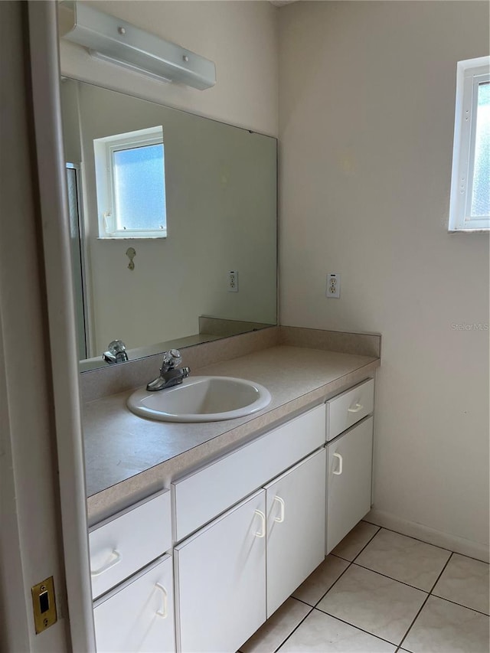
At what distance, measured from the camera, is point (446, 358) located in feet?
6.99

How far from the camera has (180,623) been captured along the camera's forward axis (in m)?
1.31

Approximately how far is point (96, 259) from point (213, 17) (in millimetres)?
1140

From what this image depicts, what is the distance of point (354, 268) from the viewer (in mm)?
2311

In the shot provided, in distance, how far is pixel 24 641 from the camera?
47cm

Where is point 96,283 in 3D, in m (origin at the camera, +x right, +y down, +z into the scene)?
(-0.50, -0.15, 1.72)

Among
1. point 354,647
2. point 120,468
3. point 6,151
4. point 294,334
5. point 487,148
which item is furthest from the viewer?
point 294,334

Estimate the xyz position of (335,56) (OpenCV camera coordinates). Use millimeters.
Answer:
(401, -1195, 2234)

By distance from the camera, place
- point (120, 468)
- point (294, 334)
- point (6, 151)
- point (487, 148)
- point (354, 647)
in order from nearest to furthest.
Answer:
point (6, 151), point (120, 468), point (354, 647), point (487, 148), point (294, 334)

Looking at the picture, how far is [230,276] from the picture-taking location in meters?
2.31

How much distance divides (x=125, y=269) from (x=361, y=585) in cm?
153

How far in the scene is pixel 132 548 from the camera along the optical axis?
3.77 feet

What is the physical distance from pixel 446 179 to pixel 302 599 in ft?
5.73

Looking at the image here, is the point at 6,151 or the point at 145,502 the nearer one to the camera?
the point at 6,151

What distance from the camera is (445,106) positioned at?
201cm

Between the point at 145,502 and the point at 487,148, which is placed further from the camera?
the point at 487,148

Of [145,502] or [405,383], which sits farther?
[405,383]

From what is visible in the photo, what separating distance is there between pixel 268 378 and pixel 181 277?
0.54 m

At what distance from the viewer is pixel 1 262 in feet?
1.35

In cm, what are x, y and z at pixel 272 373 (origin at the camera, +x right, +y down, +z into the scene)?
(11, 19, 201)

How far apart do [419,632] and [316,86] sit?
2.24 meters

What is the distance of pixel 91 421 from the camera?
1.48 metres

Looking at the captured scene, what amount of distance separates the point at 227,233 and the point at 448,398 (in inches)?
47.2
